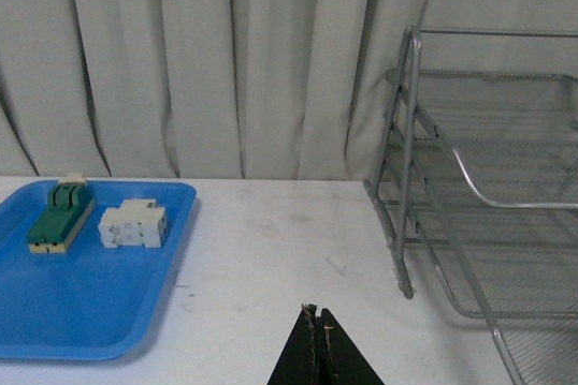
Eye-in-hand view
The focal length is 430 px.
**How wide should I open the fingers to get around the white terminal block near [135, 222]?**
Around 3.2 inches, I'd say.

**Let me know the depth of the rack near [544, 240].**
I'd say 22.9 inches.

**Order the blue tray near [2, 301] and the white terminal block near [135, 222] by distance to the camera: which is closest?**
The blue tray is closest.

